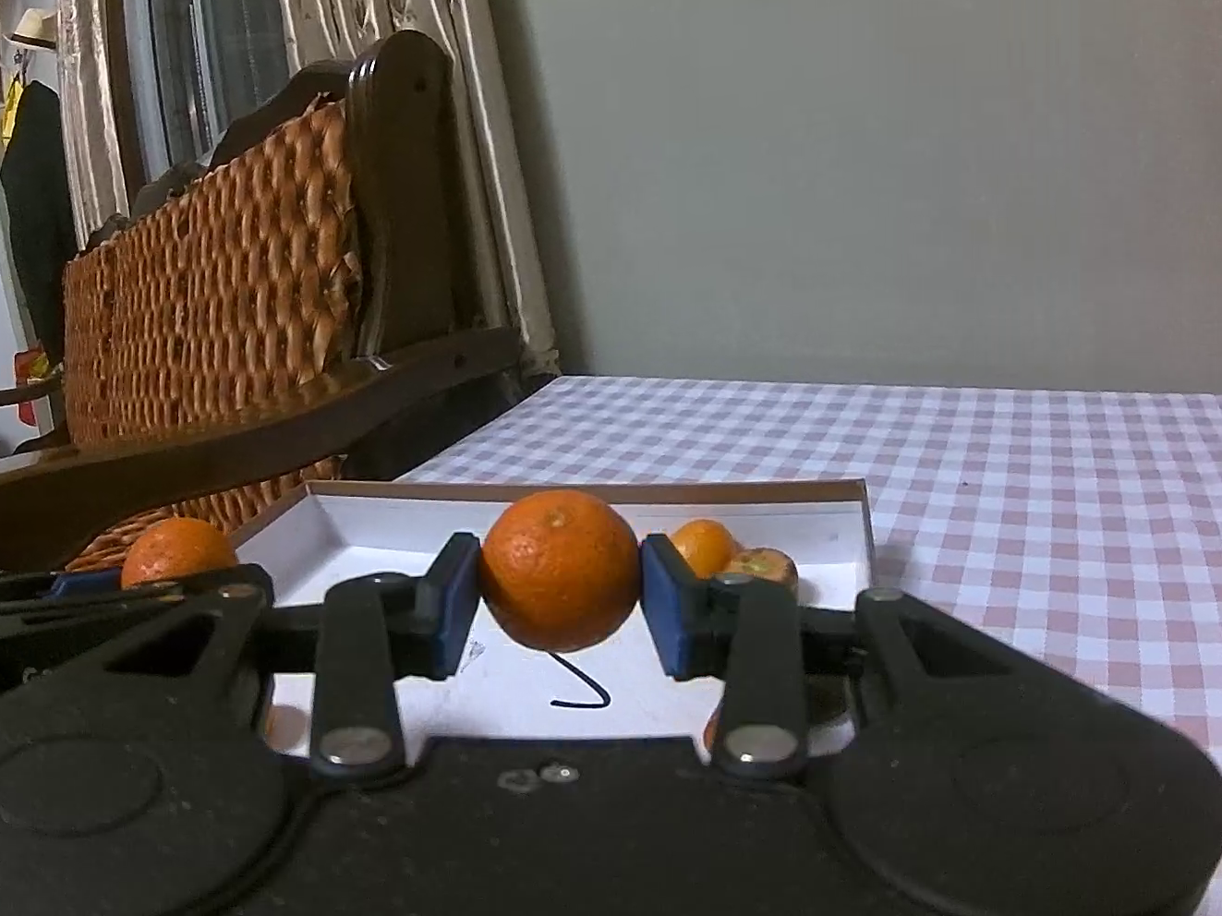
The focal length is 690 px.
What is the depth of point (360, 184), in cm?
64.6
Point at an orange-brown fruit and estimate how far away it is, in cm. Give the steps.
Pixel: (559, 560)
Opposite edges: (560, 489), (560, 651)
Size in the image = 651 - 489 = 162 px
True size ~ 3.3 cm
Distance from the camera = focal length * true size / size in the image = 690 * 3.3 / 162 = 14.1 cm
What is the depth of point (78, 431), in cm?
143.9
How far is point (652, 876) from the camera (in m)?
0.041
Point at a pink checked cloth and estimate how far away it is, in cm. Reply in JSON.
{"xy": [1133, 540], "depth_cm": 24.7}
